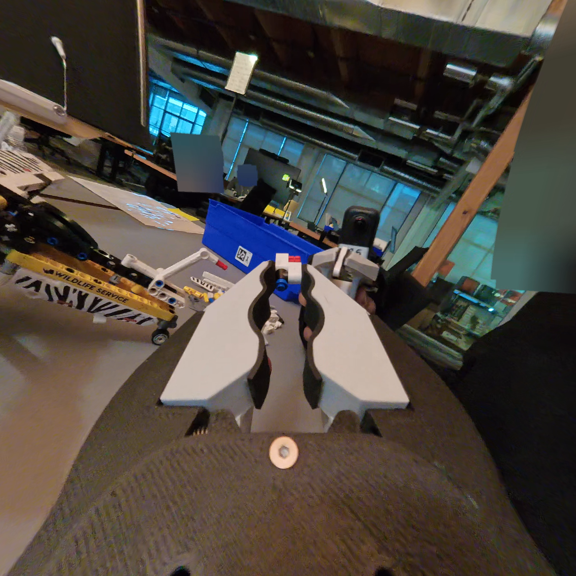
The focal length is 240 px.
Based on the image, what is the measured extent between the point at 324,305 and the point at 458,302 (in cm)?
577.2

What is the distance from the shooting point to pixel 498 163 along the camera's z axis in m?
2.258

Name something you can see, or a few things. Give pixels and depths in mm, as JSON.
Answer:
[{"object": "blue pin", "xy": [281, 283], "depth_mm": 138}, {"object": "grey table", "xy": [62, 358], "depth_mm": 167}, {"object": "yellow brick model", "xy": [93, 280], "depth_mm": 170}, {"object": "blue bin", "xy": [249, 237], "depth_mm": 488}]

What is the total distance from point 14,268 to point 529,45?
3094mm

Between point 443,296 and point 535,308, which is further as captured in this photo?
point 443,296

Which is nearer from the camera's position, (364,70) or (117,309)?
(117,309)

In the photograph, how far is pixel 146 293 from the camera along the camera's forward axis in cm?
20.0

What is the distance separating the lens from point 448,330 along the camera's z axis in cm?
421.2

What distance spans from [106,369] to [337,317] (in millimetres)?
177

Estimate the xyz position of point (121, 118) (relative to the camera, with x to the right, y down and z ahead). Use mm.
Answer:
(-272, -275, 394)

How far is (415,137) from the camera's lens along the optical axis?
4395 mm

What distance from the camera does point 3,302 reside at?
0.610ft

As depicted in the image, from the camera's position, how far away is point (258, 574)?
1.44 inches

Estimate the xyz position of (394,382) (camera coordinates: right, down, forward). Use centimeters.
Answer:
(3.0, 2.7, 6.8)

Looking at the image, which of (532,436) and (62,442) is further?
(532,436)

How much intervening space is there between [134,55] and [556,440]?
0.716m

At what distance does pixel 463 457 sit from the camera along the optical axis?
53 mm

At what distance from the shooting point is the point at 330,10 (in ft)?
7.271
